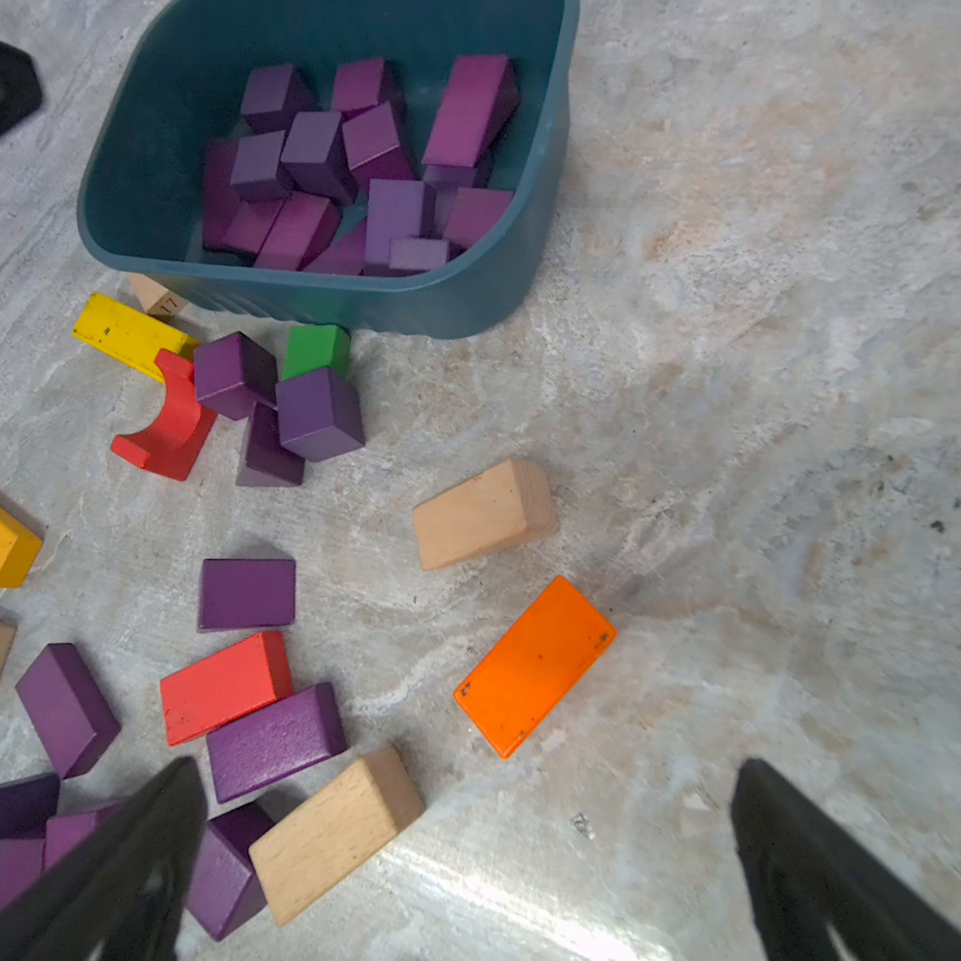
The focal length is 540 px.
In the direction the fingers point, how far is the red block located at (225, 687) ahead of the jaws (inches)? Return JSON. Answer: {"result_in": 5}
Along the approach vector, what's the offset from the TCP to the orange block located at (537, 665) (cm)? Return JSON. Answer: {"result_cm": 10}
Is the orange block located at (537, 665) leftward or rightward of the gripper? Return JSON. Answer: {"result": "right"}
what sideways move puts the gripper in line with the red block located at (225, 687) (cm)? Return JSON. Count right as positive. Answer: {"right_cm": -12}
